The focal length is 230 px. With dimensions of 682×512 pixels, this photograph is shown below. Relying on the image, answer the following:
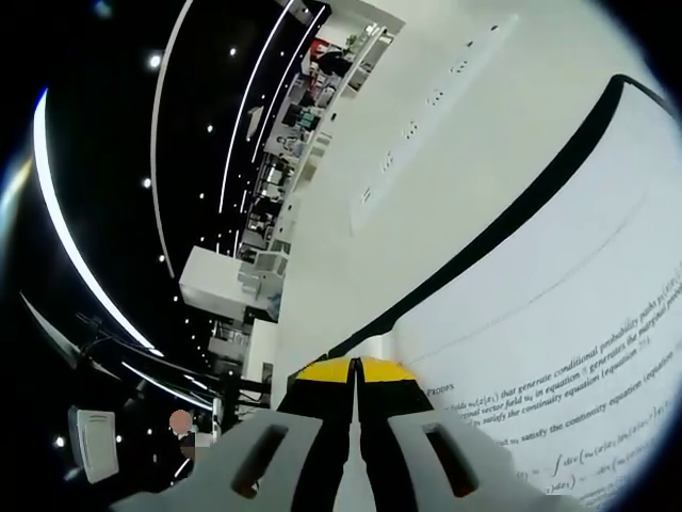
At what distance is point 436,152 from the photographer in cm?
14.2

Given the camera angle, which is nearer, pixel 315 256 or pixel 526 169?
pixel 526 169

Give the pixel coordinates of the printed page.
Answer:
(577, 353)

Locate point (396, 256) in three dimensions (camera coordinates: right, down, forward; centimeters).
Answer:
(3.3, -0.3, 15.7)

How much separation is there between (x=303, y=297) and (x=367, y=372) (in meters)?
0.314

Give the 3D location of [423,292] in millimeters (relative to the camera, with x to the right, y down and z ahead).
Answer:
(41, 18, 119)

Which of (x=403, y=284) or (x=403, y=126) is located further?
(x=403, y=126)

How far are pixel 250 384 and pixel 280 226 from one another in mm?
2363

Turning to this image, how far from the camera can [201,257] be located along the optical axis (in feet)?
13.066

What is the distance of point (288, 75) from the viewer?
4466 mm

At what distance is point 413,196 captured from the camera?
0.156 metres

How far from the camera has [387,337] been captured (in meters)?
0.118

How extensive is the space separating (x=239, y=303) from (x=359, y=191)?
4213 millimetres

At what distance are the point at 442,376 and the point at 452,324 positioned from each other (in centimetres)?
2.1

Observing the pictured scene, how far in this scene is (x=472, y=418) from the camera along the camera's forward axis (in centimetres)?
5.5

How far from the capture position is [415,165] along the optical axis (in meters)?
0.165

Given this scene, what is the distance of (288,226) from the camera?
8.373ft
